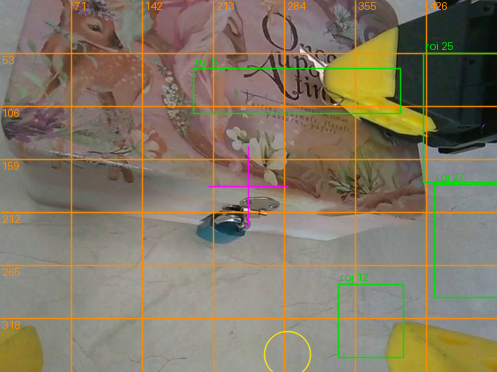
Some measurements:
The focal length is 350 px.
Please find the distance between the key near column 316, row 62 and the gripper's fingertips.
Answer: 19.0 centimetres
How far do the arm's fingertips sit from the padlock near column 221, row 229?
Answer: 11.7 centimetres
